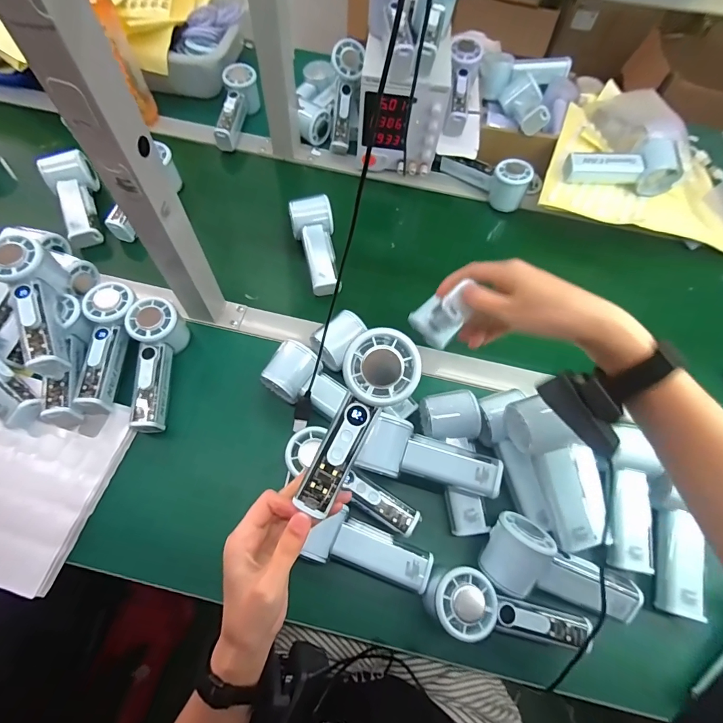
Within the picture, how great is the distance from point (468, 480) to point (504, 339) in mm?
172

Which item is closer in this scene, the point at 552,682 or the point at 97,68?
the point at 97,68

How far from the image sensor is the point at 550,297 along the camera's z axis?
30.4 centimetres

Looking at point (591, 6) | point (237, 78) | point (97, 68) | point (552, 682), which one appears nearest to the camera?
point (97, 68)

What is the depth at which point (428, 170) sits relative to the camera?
0.664 m

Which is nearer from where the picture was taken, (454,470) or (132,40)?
(454,470)

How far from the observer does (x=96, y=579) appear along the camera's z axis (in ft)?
1.716

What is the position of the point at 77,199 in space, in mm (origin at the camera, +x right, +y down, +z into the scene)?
(-426, -243, 585)

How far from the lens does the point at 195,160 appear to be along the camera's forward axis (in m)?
0.689

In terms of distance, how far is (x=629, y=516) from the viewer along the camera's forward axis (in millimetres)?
419

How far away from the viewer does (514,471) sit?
43.2cm

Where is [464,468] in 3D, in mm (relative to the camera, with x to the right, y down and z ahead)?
(105, 109, 398)

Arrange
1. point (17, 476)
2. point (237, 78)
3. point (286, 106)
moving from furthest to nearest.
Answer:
point (237, 78) > point (286, 106) > point (17, 476)

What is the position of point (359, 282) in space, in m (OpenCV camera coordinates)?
(-0.003, -0.129, 0.638)

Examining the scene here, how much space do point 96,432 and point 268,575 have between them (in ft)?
0.980

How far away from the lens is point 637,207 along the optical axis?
0.600 metres

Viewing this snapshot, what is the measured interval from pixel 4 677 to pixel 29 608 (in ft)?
0.271

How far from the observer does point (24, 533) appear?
0.400 m

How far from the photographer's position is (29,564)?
0.390 m

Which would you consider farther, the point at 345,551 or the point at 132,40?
the point at 132,40

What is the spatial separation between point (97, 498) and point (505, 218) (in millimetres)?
719

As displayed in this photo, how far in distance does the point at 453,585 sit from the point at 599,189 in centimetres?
60.7

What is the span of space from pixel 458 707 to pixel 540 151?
2.688ft
